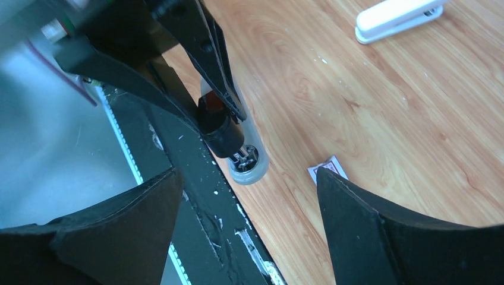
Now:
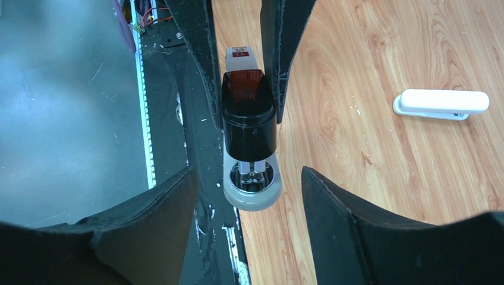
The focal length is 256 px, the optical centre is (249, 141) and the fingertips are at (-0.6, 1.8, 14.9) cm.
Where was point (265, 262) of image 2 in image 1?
[290, 252]
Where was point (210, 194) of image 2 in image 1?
[211, 205]
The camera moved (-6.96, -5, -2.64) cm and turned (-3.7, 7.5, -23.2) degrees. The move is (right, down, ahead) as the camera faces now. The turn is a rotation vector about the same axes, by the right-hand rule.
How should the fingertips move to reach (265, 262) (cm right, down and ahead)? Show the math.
Same point in image 1: (290, 252)
Lens distortion: small
Corrected for the turn = (290, 252) rotated by (3.7, -7.5, 23.2) degrees = (214, 233)
Shift in x = 214 - 265 = -51 px
Pixels from centre = 214 - 249 = -35 px
Depth = (focal length × move right - pixels from centre × move ahead) / shift = (256 × (-6.96) - (-35) × (-2.64)) / (-51) = (-1781.76 - 92.4) / (-51) = -1874.16 / (-51) = 36.7 cm
Right of the camera ≈ 2.3 cm
Down from the camera ≈ 17.5 cm
Offset = (right, down, depth) - fingertips = (2.3, 17.5, 36.7) - (-0.6, 1.8, 14.9) = (2.9, 15.7, 21.8) cm
Between the fingers? no
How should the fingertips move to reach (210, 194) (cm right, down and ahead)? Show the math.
Same point in image 1: (211, 205)
Lens distortion: small
Corrected for the turn = (211, 205) rotated by (3.7, -7.5, 23.2) degrees = (158, 163)
Shift in x = 158 - 210 = -52 px
Pixels from centre = 158 - 249 = -91 px
Depth = (focal length × move right - pixels from centre × move ahead) / shift = (256 × (-6.96) - (-91) × (-2.64)) / (-52) = (-1781.76 - 240.24) / (-52) = -2022 / (-52) = 38.9 cm
Right of the camera = (x - centre x) × depth / focal length = (210 - 249) × 38.9 / 256 = -5.9 cm
Down from the camera = (y - centre y) × depth / focal length = (194 - 141) × 38.9 / 256 = 8.1 cm
Offset = (right, down, depth) - fingertips = (-5.9, 8.1, 38.9) - (-0.6, 1.8, 14.9) = (-5.3, 6.3, 24.0) cm
Between the fingers? no
